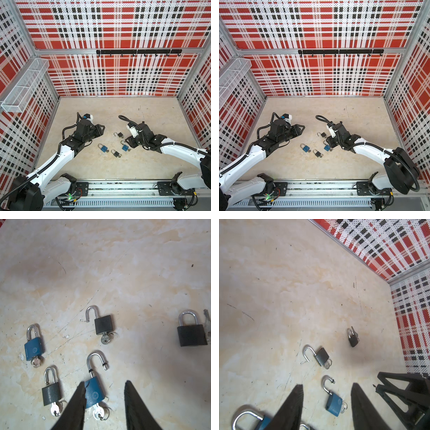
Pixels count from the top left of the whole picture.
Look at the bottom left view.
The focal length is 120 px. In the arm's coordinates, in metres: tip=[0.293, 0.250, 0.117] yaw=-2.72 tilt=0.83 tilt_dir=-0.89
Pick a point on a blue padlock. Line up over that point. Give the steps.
Blue padlock: at (94, 394)
Where the gripper would land: (120, 376)
Error right in the picture ≈ -0.040 m
Error up in the picture ≈ -0.024 m
Picture right, in the arm's axes = (cos(yaw), sin(yaw)) = (cos(-2.72), sin(-2.72)) = (-0.912, -0.409)
Picture up, in the arm's axes = (-sin(yaw), cos(yaw)) = (0.409, -0.912)
Move = error right × picture right + error up × picture up = -0.040 × (-0.912, -0.409) + (-0.024) × (0.409, -0.912) = (0.027, 0.038) m
New position = tip + move = (0.293, 0.250) + (0.027, 0.038) = (0.320, 0.288) m
Distance to move = √(0.027² + 0.038²) = 0.047 m
Lined up already (within 0.02 m)? 0.047 ≥ 0.02, so no
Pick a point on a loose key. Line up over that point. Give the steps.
Loose key: at (209, 329)
Where the gripper would land: (120, 376)
Error right in the picture ≈ 0.135 m
Error up in the picture ≈ 0.062 m
Picture right, in the arm's axes = (cos(yaw), sin(yaw)) = (cos(-2.72), sin(-2.72)) = (-0.912, -0.409)
Picture up, in the arm's axes = (-sin(yaw), cos(yaw)) = (0.409, -0.912)
Move = error right × picture right + error up × picture up = 0.135 × (-0.912, -0.409) + 0.062 × (0.409, -0.912) = (-0.098, -0.112) m
New position = tip + move = (0.293, 0.250) + (-0.098, -0.112) = (0.195, 0.138) m
Distance to move = √((-0.098)² + (-0.112)²) = 0.149 m
Lined up already (within 0.02 m)? 0.149 ≥ 0.02, so no
